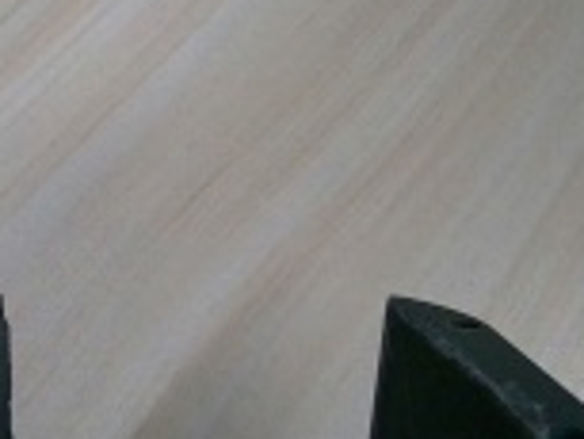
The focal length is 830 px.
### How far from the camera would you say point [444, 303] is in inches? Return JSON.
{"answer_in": 6.7}

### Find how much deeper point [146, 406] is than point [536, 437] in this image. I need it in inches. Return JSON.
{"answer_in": 2.6}

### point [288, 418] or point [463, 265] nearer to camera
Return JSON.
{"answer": "point [288, 418]"}

